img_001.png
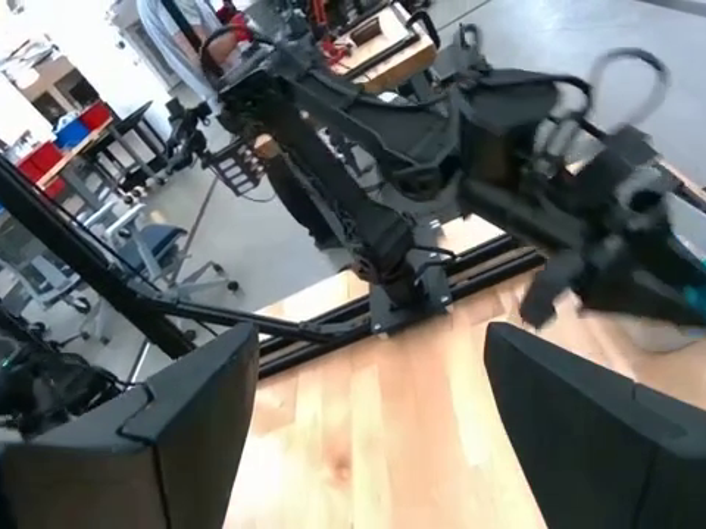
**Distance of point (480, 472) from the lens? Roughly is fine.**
50 cm

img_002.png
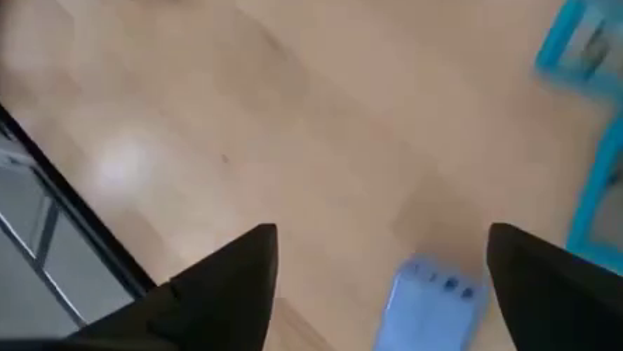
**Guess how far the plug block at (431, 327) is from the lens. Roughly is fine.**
22 cm

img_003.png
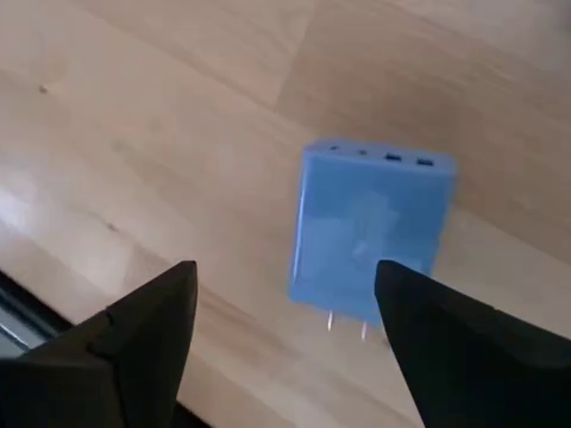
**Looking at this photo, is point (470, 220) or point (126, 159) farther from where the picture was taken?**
point (126, 159)

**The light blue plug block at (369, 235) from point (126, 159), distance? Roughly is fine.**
12 cm

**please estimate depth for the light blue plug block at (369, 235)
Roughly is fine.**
12 cm

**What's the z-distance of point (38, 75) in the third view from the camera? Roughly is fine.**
18 cm

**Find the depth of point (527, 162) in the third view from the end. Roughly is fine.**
36 cm

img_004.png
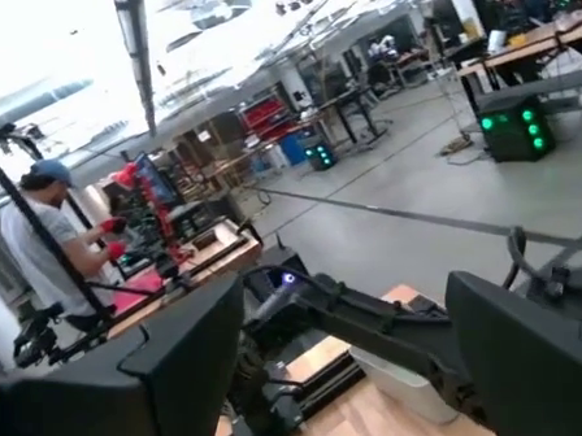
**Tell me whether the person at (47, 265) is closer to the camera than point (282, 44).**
yes

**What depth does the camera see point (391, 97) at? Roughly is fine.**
590 cm

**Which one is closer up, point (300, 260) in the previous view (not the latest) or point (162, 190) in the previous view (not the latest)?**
point (300, 260) in the previous view (not the latest)

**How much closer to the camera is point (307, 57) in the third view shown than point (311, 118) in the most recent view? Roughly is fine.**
550 cm

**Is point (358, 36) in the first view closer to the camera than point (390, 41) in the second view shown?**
no

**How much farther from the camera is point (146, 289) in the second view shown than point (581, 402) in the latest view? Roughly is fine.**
33 cm

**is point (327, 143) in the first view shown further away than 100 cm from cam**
no

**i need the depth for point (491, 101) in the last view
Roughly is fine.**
347 cm

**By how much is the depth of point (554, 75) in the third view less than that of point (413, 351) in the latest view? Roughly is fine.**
25 cm

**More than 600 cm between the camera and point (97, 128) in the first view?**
no

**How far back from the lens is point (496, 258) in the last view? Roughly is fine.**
234 cm

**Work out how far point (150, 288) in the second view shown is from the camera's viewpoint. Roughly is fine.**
39 cm

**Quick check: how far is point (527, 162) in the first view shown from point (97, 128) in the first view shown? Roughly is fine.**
567 cm

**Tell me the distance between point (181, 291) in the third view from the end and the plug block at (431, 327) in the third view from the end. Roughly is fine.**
18 cm

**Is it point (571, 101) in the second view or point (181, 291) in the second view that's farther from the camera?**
point (571, 101) in the second view

